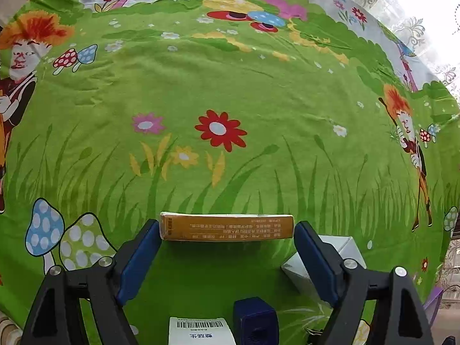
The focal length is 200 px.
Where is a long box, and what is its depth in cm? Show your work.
Location: (227, 228)
Edge pixels: (226, 214), (226, 242)
Size in the image = 242 - 214 = 28 px
Actual size ≈ 1.6 cm
Depth = focal length * actual size / size in the image = 200 * 1.6 / 28 = 11.4 cm
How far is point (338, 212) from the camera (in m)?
0.16
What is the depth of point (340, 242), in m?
0.11
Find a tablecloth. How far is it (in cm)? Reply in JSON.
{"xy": [230, 82], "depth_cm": 16.9}
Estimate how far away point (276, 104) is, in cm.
17.2
